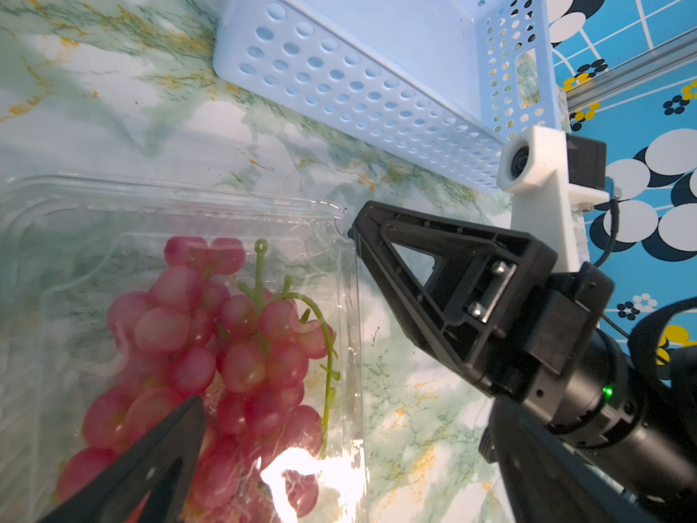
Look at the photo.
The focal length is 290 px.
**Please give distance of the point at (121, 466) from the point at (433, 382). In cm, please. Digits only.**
24.9

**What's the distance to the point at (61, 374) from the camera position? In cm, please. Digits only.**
12.8

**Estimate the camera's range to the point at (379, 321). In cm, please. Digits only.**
24.3

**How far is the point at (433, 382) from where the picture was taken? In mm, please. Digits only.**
274

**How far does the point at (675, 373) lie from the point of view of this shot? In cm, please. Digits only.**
14.4

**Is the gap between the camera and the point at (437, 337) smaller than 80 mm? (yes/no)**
no

